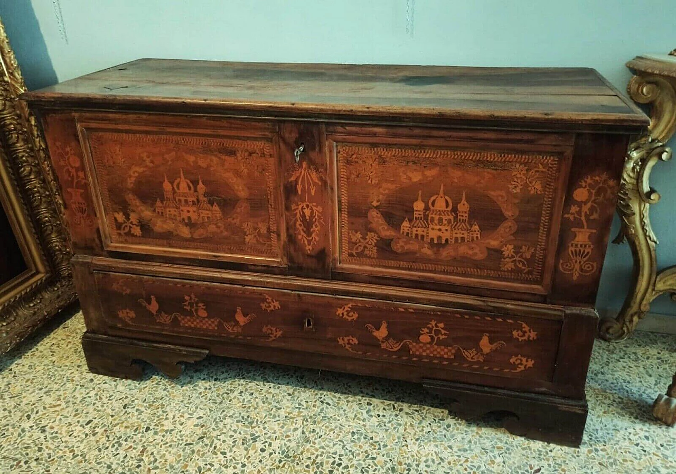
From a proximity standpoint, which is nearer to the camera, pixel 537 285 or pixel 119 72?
pixel 537 285

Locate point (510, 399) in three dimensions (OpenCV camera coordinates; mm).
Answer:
(484, 455, 1481)

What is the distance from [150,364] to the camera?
6.00 feet

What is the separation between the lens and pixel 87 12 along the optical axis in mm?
1921

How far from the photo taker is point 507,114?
119 centimetres

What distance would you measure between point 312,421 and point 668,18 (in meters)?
1.60

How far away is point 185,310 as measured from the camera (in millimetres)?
1629

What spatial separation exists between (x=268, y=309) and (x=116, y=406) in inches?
22.9

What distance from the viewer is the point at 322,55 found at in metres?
1.83

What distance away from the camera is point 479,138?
4.08 feet

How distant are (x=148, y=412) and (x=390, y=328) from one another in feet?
2.59

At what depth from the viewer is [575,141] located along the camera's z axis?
1199mm

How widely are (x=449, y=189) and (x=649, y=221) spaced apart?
93cm

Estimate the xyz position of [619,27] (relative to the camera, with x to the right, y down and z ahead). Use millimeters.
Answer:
(859, -638, 1614)

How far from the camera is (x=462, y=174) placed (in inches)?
50.7

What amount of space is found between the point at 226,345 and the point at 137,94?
2.58 ft

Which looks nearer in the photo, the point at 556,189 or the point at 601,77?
the point at 556,189

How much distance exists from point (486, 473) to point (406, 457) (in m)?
0.21

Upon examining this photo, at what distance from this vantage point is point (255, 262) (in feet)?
4.99

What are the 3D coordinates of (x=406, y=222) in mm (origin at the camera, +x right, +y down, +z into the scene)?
(177, -37, 1371)
